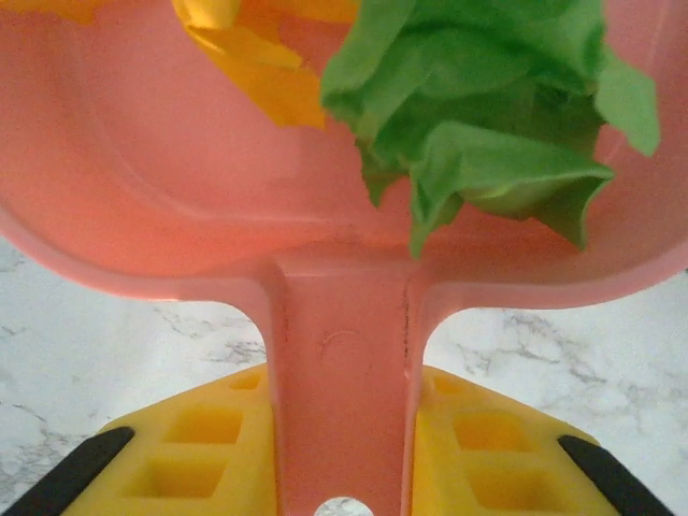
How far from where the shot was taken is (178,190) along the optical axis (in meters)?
0.10

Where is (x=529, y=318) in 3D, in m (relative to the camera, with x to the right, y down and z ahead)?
(0.125, 0.042, 0.280)

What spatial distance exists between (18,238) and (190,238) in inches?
1.28

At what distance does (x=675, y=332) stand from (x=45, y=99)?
0.37m

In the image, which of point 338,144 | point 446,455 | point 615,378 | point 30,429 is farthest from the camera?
point 615,378

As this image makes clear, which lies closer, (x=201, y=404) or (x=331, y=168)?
(x=201, y=404)

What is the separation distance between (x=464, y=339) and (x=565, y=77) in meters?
0.23

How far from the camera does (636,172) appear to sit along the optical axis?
0.274 ft

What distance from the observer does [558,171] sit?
0.226 ft

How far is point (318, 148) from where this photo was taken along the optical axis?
95mm

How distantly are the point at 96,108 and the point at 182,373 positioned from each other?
199 millimetres

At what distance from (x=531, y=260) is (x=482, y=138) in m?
0.03

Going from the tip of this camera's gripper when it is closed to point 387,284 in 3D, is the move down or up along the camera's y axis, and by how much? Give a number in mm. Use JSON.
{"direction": "up", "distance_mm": 25}

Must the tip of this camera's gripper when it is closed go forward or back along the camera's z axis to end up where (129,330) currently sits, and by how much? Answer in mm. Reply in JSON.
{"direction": "forward", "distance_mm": 155}

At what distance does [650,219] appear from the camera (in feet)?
0.24

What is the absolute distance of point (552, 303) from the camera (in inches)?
2.63

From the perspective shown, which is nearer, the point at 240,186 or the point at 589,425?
the point at 240,186

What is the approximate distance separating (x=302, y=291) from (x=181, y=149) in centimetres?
4.7

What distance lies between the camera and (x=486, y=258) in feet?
0.28

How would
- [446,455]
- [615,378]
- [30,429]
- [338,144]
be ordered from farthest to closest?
[615,378], [30,429], [338,144], [446,455]

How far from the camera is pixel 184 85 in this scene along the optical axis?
93 mm

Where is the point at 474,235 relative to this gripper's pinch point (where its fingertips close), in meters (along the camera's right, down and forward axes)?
(0.029, -0.034, 0.001)

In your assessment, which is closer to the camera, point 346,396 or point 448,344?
point 346,396

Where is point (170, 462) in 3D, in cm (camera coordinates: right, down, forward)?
(-2.5, 3.0, 6.1)

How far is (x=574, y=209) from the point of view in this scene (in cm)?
7.5

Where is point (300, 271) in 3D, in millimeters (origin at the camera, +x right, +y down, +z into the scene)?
(-8, 3, 76)

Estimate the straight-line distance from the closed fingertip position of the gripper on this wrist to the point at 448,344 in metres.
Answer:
0.19
